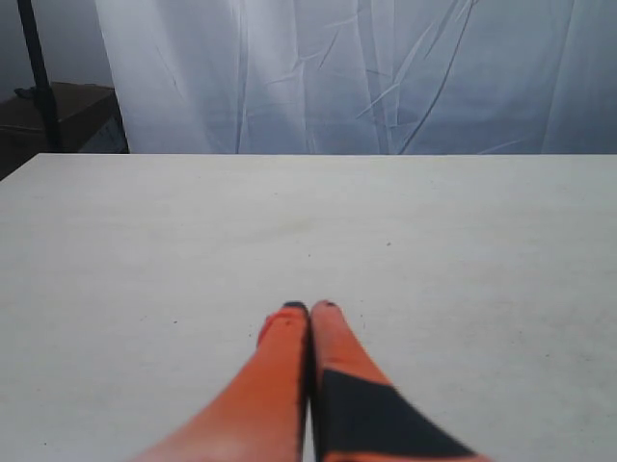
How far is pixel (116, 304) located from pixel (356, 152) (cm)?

52.2 cm

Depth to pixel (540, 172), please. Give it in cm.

62.8 cm

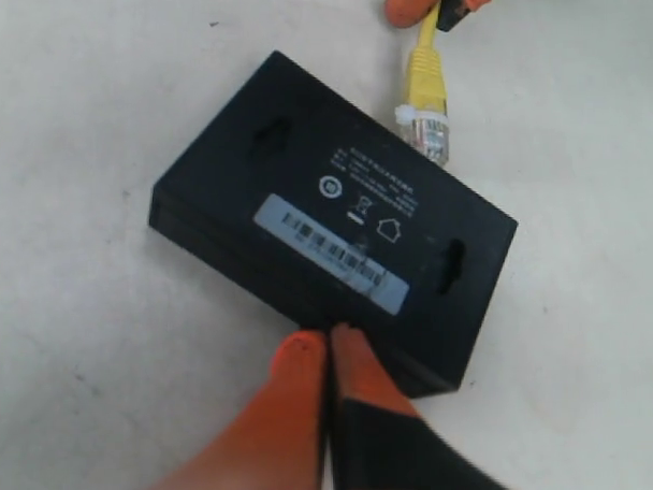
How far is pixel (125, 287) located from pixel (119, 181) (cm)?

2.7 cm

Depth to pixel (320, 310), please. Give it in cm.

12.0 cm

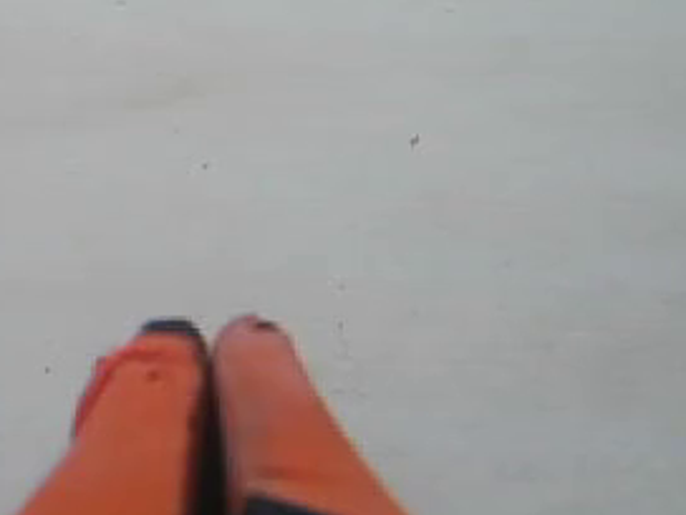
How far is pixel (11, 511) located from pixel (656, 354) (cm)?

20.1 cm

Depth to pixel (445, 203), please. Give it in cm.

46.0 cm

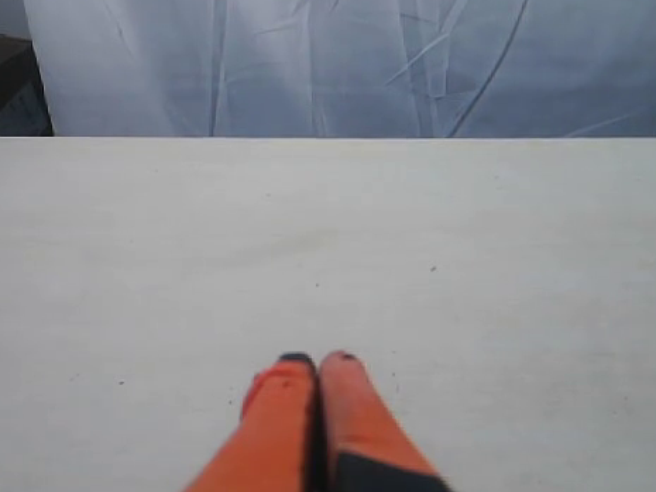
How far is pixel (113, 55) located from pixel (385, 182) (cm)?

36.3 cm

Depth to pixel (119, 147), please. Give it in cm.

66.6 cm

